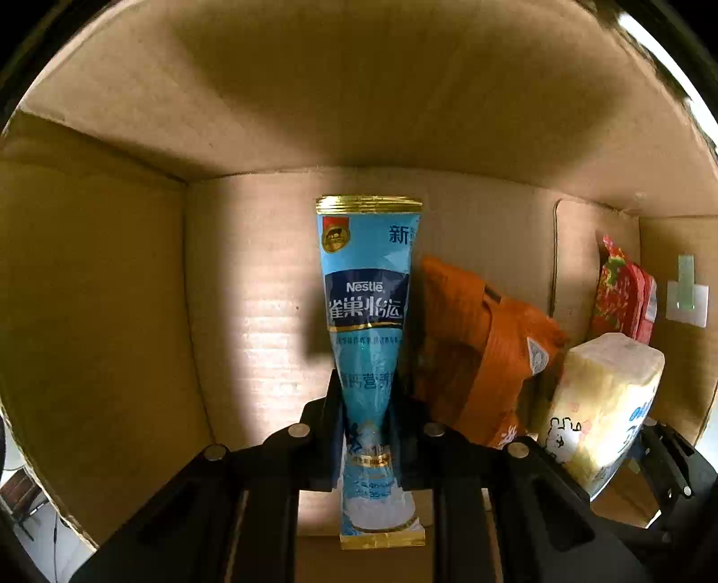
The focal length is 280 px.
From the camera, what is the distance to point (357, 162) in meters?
0.111

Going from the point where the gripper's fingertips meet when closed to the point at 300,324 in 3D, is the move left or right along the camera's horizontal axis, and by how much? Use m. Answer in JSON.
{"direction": "left", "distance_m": 0.028}

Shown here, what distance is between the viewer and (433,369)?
0.113 m

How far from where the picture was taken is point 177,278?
4.12 inches

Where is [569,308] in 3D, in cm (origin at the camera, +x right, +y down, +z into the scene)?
(13.3, 0.3, 14.0)

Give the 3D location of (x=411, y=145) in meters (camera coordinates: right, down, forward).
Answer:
(0.019, -0.063, 0.095)

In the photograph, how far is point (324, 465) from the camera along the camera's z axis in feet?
0.216

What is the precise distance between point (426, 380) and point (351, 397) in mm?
39

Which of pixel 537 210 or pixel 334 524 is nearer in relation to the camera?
pixel 537 210

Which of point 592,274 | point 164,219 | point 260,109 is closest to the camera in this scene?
point 260,109

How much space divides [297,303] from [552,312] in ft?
0.477

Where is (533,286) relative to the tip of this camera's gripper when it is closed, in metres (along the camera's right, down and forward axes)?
(0.098, -0.045, 0.005)

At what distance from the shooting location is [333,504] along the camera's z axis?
145 millimetres

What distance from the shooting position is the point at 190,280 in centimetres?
11.4

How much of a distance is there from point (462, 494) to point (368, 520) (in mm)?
73

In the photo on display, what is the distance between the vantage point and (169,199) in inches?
3.64

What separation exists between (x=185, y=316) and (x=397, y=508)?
13.1 cm

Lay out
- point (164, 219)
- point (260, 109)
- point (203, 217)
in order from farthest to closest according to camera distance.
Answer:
point (203, 217), point (164, 219), point (260, 109)

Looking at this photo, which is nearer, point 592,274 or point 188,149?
point 188,149

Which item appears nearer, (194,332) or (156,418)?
(156,418)

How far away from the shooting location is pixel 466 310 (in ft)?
0.331

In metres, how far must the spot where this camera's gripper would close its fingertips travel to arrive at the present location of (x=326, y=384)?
0.018

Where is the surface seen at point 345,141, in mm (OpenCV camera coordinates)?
(-6, -61, 90)

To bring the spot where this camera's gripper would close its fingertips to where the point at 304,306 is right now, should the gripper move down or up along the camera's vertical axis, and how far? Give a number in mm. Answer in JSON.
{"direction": "up", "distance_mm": 33}

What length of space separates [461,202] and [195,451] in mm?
184

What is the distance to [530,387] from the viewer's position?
0.135 metres

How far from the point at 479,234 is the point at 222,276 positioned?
0.128 metres
